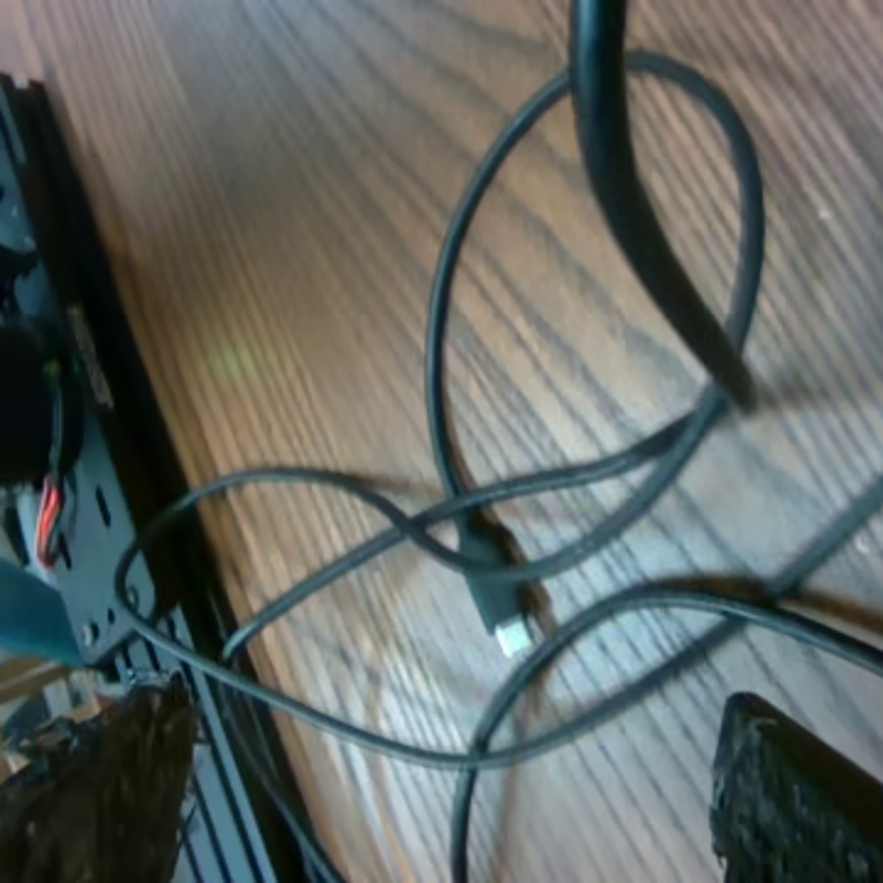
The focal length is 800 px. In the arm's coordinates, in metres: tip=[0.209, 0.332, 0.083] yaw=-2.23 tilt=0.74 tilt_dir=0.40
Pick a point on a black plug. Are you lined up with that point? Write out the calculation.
Black plug: pixel (486, 543)
Going straight down, the gripper lands at: (739, 572)
Gap right in the image: about -0.065 m
Gap up in the image: about -0.003 m
Image right, in the arm's axes = (cos(yaw), sin(yaw)) = (cos(-2.23), sin(-2.23)) = (-0.612, -0.790)
Image up, in the arm's axes = (-sin(yaw), cos(yaw)) = (0.790, -0.612)
Move = gap right * image right + gap up * image up = -0.065 * (-0.612, -0.790) + (-0.003) * (0.790, -0.612) = (0.037, 0.053) m
Goal = tip + move = (0.209, 0.332) + (0.037, 0.053) = (0.246, 0.385) m
Distance to move = sqrt(0.037^2 + 0.053^2) = 0.065 m
Lined up (within 0.02 m)? 0.065 >= 0.02, so no
